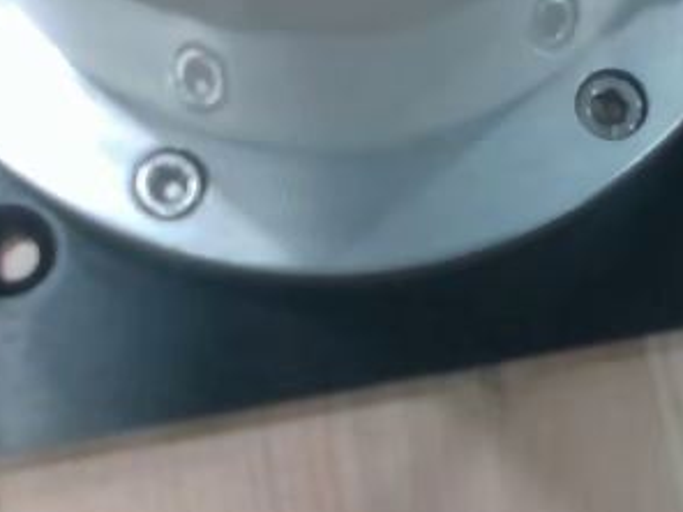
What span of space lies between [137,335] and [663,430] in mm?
68

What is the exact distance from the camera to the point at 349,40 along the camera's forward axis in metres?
0.11

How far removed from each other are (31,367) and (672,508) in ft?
0.27

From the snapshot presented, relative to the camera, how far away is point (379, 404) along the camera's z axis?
179mm

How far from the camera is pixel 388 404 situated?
179 millimetres

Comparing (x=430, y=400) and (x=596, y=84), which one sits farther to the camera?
(x=430, y=400)

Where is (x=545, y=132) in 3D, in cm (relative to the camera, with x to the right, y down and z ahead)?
(2.2, -1.3, 15.2)

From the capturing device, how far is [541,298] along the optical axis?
0.17m

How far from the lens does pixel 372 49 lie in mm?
109

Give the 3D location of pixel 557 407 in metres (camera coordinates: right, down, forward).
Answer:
(0.028, 0.019, 0.178)

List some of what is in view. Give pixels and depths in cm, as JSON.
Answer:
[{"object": "black base plate", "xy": [384, 303], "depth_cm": 16.7}]

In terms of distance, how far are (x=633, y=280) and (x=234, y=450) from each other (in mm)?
55

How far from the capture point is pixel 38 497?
178 mm

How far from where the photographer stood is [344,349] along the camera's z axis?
0.572 feet

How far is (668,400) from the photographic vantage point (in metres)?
0.18

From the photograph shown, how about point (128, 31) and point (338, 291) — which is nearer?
point (128, 31)

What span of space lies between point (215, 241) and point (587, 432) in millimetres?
53

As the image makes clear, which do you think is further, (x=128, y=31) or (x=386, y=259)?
(x=386, y=259)
